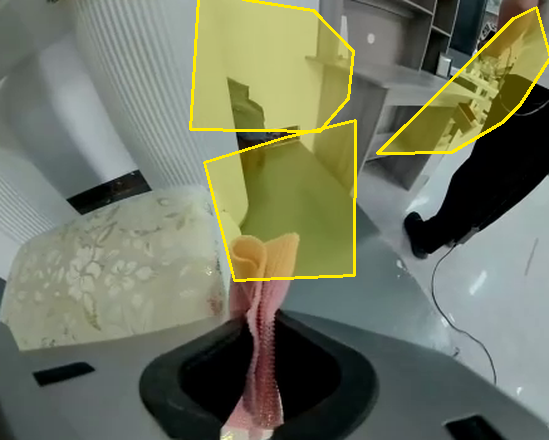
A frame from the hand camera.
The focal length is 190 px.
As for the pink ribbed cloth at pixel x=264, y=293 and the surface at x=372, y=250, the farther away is the surface at x=372, y=250.
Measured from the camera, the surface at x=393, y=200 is 114 centimeters away.
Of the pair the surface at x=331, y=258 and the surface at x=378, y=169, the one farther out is the surface at x=378, y=169.
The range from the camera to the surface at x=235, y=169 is 50 centimeters.
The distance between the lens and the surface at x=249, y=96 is 74 centimeters.
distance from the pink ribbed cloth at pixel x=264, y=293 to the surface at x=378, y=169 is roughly 150 centimeters
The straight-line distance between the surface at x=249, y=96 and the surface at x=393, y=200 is 107 centimeters.
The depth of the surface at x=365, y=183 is 121 centimeters.
